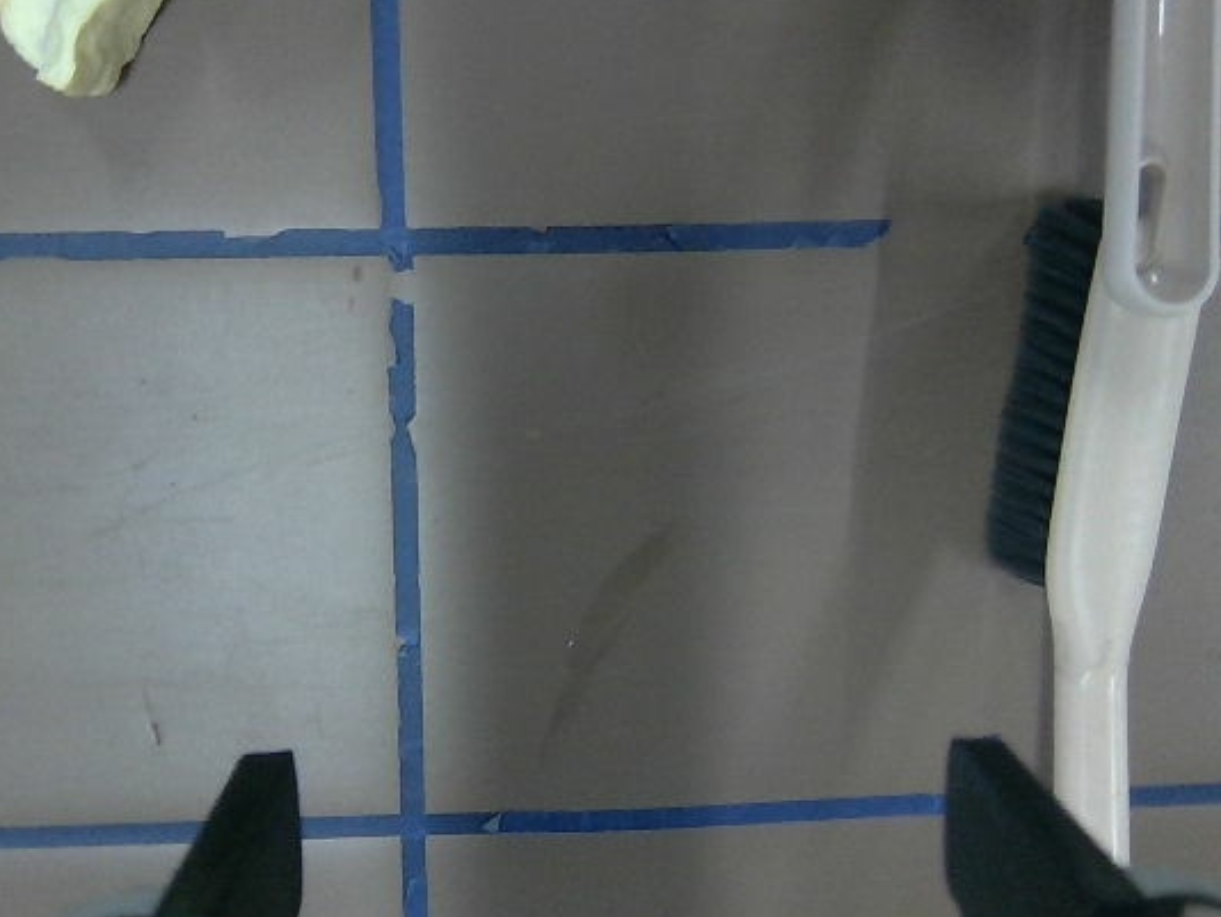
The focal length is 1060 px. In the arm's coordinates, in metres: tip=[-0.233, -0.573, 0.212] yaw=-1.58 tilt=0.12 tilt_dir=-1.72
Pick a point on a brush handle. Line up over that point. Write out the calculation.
Brush handle: at (1132, 362)
Spot straight below the gripper: (495, 471)
Offset right in the picture: about 0.223 m
Offset up in the picture: about 0.036 m
Picture right, in the arm's axes = (cos(yaw), sin(yaw)) = (cos(-1.58), sin(-1.58)) = (-0.009, -1.000)
Picture up, in the arm's axes = (-sin(yaw), cos(yaw)) = (1.000, -0.009)
Move = offset right * picture right + offset up * picture up = 0.223 * (-0.009, -1.000) + 0.036 * (1.000, -0.009) = (0.034, -0.223) m
Target = tip + move = (-0.233, -0.573) + (0.034, -0.223) = (-0.199, -0.796) m
Distance to move = sqrt(0.034^2 + (-0.223)^2) = 0.226 m
Already lined up (within 0.02 m)? 0.226 >= 0.02, so no
